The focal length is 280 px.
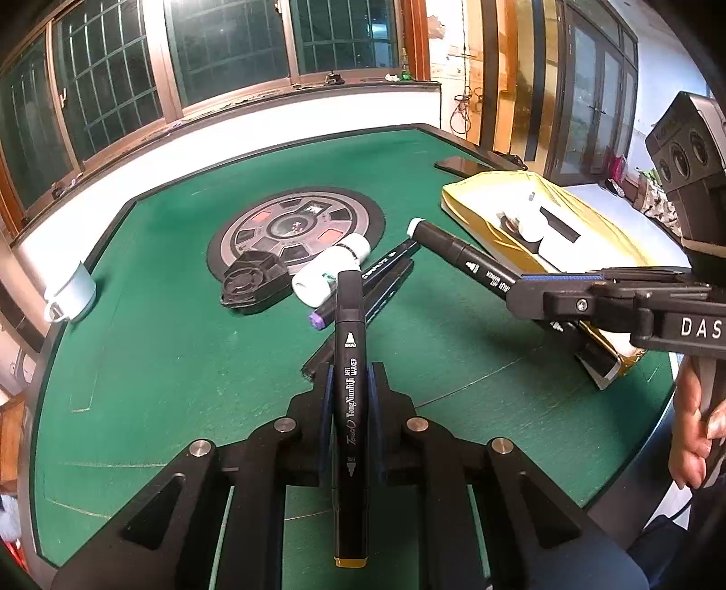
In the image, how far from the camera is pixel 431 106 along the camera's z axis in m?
1.264

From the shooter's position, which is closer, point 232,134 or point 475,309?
point 475,309

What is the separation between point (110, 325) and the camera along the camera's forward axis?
251 millimetres

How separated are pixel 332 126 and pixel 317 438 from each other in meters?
1.436

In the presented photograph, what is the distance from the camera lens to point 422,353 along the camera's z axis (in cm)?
20.3

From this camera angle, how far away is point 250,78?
3.314 ft

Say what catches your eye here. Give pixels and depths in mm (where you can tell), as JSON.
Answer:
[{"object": "round grey panel", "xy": [294, 227], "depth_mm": 338}, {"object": "pale blue cup", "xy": [72, 295]}, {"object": "gold tray", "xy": [504, 218], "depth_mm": 287}, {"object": "black art marker", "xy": [349, 363], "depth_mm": 115}, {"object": "green table", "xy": [158, 354], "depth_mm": 219}, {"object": "white bottle", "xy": [331, 270]}]

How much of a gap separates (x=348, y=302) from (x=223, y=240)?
0.899ft

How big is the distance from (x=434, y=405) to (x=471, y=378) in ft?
0.117

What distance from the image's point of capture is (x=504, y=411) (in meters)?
0.162

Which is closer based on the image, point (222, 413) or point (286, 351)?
point (222, 413)

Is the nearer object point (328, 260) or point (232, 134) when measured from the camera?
point (328, 260)

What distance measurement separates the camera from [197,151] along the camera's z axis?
1.039 m

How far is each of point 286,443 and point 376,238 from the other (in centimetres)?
26.4

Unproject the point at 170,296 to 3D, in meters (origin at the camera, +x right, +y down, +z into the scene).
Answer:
(-0.205, -0.004, 0.276)

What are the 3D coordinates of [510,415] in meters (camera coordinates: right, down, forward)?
(0.112, 0.081, 0.159)

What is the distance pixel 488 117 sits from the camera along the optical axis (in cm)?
123.5

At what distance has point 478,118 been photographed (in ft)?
4.266
